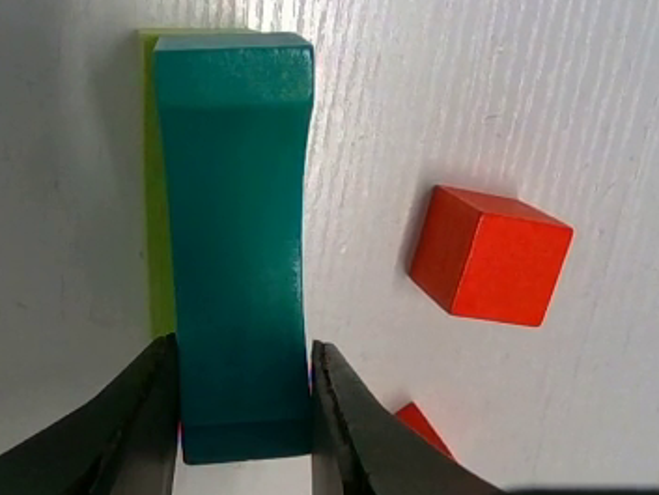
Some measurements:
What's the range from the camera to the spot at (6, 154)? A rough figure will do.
6 inches.

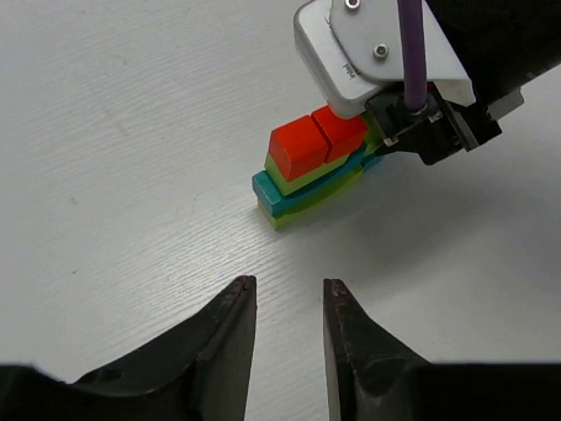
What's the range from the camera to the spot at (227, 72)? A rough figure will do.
16 inches.

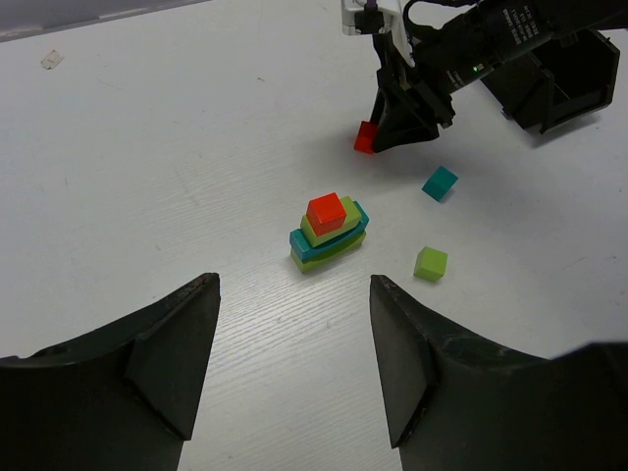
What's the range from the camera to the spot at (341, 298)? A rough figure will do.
15 inches.

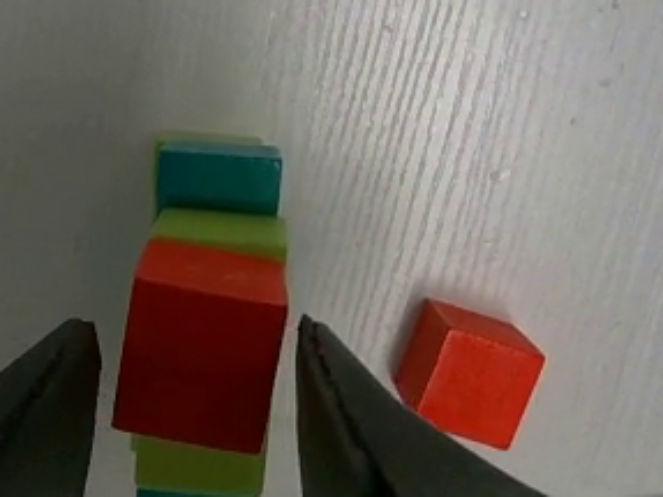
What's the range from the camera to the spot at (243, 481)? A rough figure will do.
7 inches.

